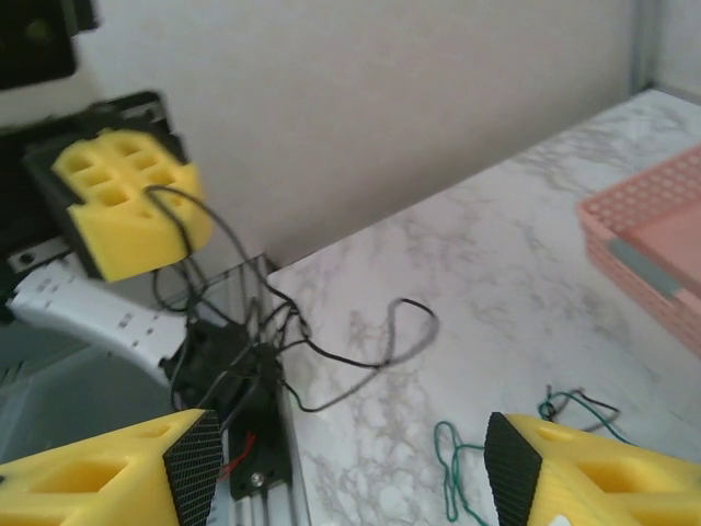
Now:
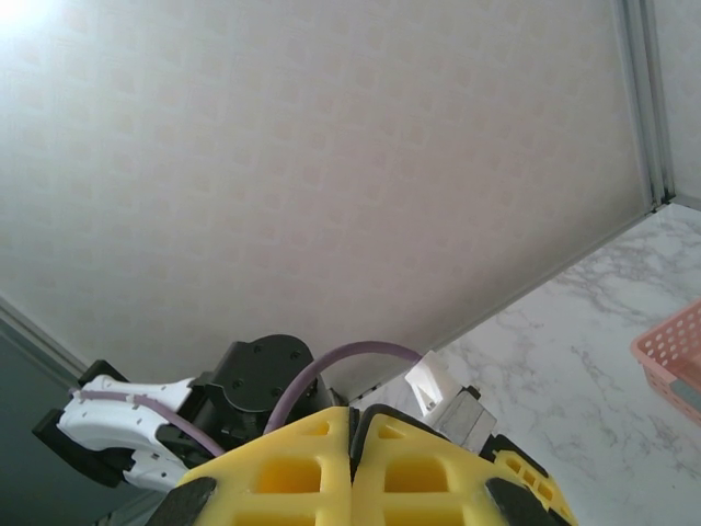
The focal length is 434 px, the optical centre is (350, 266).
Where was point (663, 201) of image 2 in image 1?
[641, 90]
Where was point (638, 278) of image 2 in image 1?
[598, 160]
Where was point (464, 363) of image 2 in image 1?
[404, 234]
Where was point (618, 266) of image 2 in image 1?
[581, 148]
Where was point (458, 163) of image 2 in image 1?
[427, 0]
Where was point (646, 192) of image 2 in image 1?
[627, 79]
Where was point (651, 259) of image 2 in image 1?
[616, 141]
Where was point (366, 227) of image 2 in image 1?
[313, 63]
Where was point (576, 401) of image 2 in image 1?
[510, 270]
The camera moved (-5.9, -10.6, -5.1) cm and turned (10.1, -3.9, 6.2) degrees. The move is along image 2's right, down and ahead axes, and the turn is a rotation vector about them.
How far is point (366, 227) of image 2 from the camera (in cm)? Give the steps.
Match in image 1: (313, 63)
Lens distortion: small
With the camera's turn undone = (313, 63) rotated by (-10.1, 3.9, -6.2) degrees = (328, 154)
Disparity in y = 154 − 227 = -73 px
Pixels from centre = 154 − 266 = -112 px
Depth = (focal length × move down − pixels from centre × move ahead) / disparity = (434 × (-10.6) − (-112) × (-5.1)) / (-73) = (-4600.4 − 571.2) / (-73) = -5171.6 / (-73) = 70.8 cm
